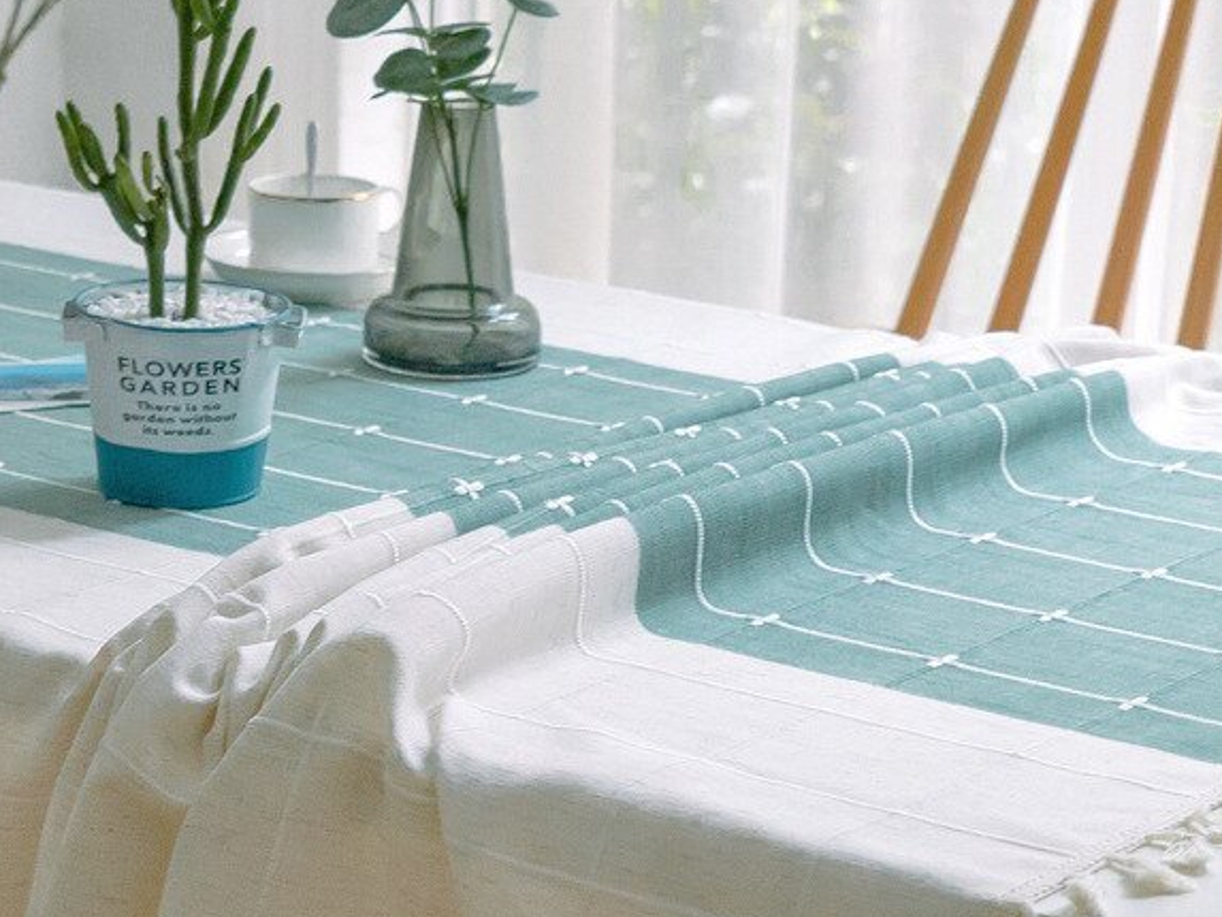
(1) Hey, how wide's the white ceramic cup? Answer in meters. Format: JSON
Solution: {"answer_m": 0.08}
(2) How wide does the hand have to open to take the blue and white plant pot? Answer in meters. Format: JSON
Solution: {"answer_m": 0.11}
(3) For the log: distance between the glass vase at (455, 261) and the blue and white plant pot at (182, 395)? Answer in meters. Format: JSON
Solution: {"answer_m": 0.32}
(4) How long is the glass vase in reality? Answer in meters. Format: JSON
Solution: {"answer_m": 0.15}
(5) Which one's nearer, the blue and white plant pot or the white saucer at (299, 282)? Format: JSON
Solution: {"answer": "blue and white plant pot"}
